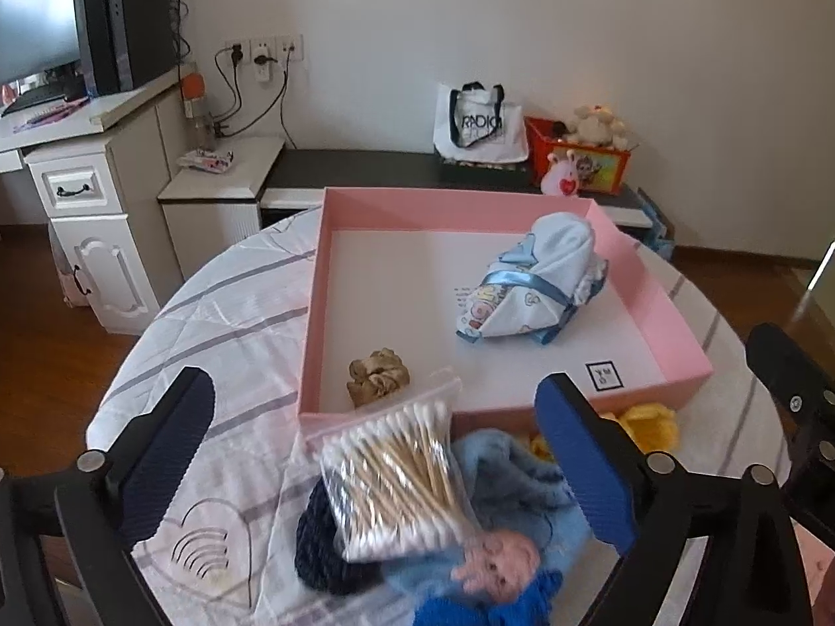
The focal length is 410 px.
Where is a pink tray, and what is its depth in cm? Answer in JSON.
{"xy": [670, 321], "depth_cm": 27.6}
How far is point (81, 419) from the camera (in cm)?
94.8
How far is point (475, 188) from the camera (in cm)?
117.7
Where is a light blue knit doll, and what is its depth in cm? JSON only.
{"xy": [504, 473], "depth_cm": 19.0}
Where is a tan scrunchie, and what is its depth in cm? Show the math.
Position in the image: (379, 377)
Endpoints: (346, 389), (403, 364)
Size in pixels = sqrt((403 - 346)**2 + (389 - 364)**2) = 62 px
Physical size ~ 4.0 cm
Depth = focal length * physical size / size in pixels = 410 * 4.0 / 62 = 26.5 cm
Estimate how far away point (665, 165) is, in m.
1.401
